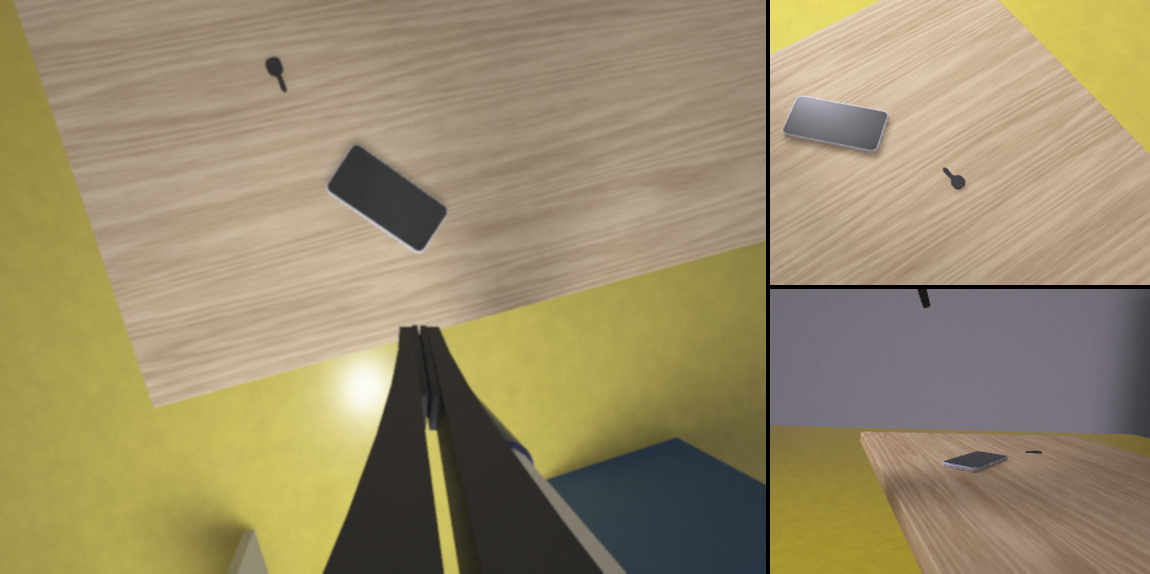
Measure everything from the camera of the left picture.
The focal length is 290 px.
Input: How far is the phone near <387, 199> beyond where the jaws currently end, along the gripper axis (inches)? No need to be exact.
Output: approximately 12 in
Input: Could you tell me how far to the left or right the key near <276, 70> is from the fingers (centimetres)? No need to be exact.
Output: left: 15 cm
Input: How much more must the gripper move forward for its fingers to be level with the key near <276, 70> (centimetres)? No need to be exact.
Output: approximately 33 cm
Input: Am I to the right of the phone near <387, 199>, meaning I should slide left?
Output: yes
